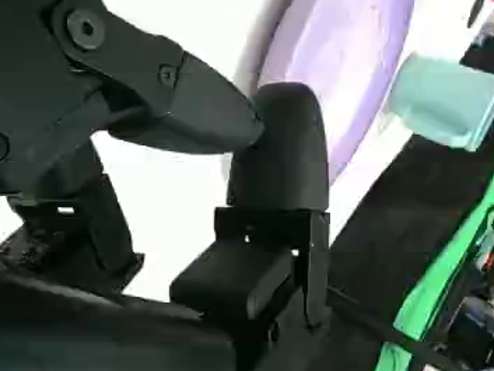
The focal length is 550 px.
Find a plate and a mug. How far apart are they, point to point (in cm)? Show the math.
Plate: at (344, 24), depth ≈ 37.6 cm
Mug: at (444, 102), depth ≈ 52.6 cm
Offset in the image plane ≈ 12.5 cm
Depth offset = 52.6 - 37.6 = 15.0 cm
Total distance = sqrt(offset in the image plane^2 + depth offset^2) = sqrt(12.5^2 + 15.0^2) = 19.5 cm
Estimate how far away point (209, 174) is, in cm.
32.3
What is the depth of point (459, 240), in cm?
103.3
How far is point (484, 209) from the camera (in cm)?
107.9
